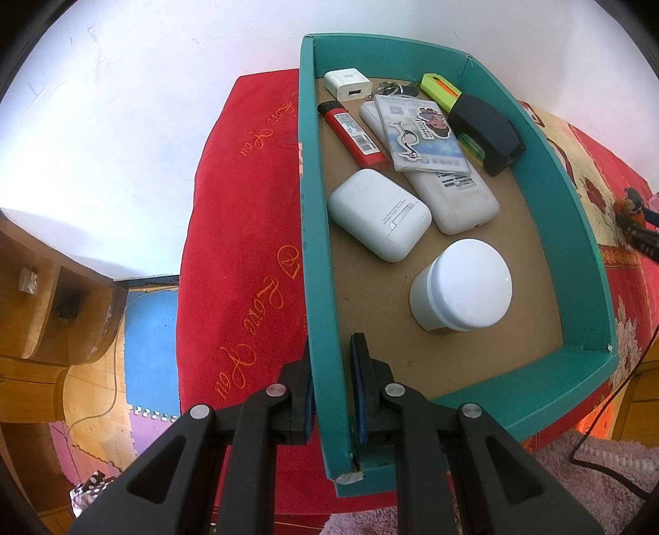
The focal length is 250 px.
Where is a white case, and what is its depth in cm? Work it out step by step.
Pixel: (379, 214)
Opposite edges: (342, 183), (417, 243)
Apparent size = √((417 − 342)² + (243 − 183)²) = 96 px
Physical size ≈ 5.1 cm
Depth = focal length × physical size / apparent size = 250 × 5.1 / 96 = 13.3 cm
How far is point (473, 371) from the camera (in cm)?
12.3
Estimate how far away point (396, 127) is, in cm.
15.1
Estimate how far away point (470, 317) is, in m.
0.088
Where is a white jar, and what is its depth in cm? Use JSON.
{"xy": [463, 286], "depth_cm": 9.1}
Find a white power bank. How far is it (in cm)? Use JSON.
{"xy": [449, 193], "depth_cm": 14.0}
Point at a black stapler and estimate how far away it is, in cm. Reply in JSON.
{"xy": [486, 131], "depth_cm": 14.9}
